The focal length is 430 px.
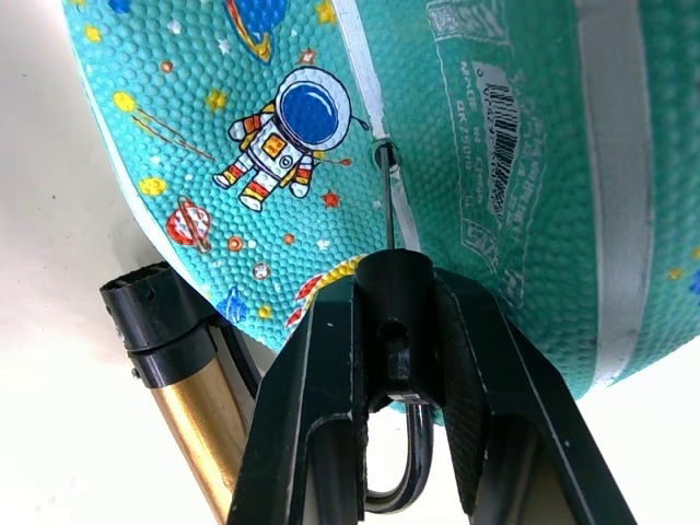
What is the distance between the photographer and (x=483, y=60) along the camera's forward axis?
77 mm

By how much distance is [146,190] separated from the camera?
0.345 feet

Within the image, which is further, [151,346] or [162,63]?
[151,346]

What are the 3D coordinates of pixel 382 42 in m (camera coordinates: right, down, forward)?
(0.008, -0.053, 0.104)

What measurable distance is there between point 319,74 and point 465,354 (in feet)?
0.267

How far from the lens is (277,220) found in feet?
0.391

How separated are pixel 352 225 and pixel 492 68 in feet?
0.199

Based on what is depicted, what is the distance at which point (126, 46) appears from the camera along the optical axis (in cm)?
8.7

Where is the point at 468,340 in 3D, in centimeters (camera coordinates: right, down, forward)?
(1.9, 1.3, 7.0)

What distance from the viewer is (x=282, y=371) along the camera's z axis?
0.067 metres

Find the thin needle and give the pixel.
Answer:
(388,209)

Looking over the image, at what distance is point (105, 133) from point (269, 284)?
0.055 meters

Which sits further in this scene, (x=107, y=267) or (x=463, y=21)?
(x=107, y=267)

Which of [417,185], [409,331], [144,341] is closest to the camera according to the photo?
[409,331]

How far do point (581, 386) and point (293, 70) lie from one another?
0.098 m

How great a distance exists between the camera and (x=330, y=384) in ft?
0.208

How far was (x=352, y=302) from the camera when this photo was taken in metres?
0.081

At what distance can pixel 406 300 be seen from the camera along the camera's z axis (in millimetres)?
84
